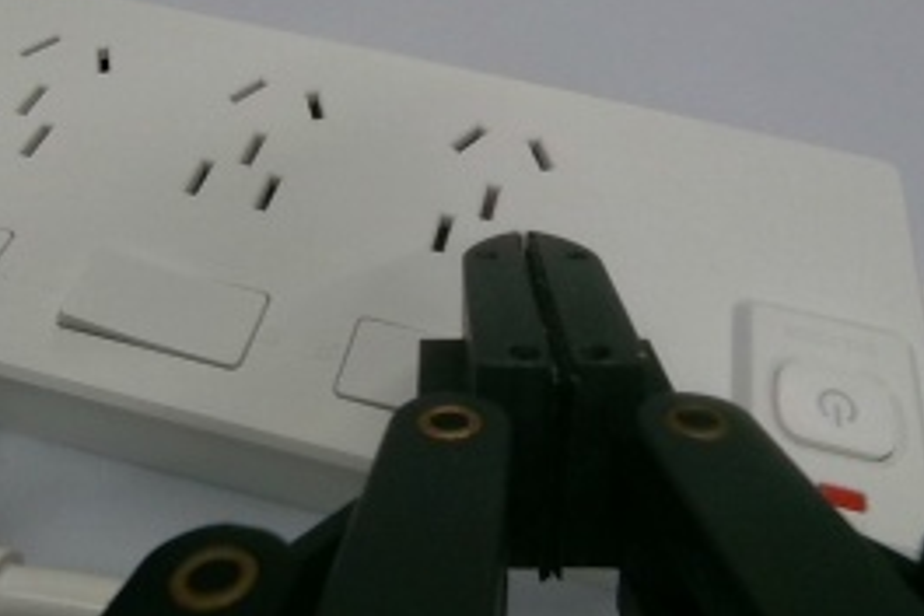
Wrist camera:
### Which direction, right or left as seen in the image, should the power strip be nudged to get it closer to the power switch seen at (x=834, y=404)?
right

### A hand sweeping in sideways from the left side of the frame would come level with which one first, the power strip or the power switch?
the power strip

